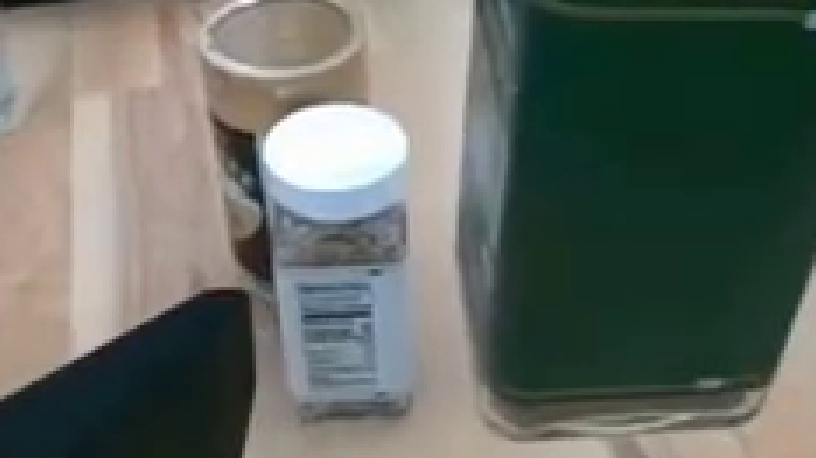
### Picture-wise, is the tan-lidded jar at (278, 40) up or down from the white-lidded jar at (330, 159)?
up

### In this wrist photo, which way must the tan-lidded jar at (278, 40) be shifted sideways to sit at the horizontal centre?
right

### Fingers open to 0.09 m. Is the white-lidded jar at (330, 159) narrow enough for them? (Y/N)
Y

